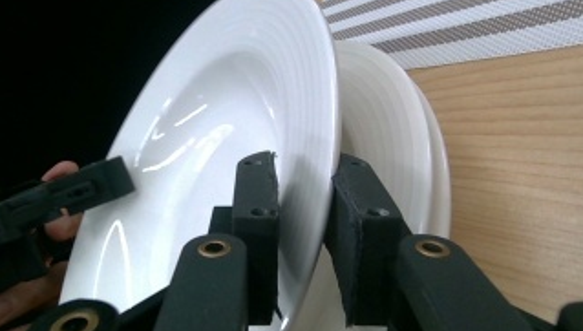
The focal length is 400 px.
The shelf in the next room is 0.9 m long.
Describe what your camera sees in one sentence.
Dark gripper jaws hold a tilted plate by its rim next to other plates, with a striped mat on a wooden surface behind and part of a hand with another dark gripper piece at the left.
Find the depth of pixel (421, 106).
~12.8cm.
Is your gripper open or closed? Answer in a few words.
Closed on a plate's rim.
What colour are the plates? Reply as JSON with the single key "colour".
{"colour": "white"}
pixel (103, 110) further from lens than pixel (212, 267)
Yep.
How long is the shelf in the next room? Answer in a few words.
0.9 m
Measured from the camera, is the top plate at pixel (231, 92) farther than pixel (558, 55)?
Yep.
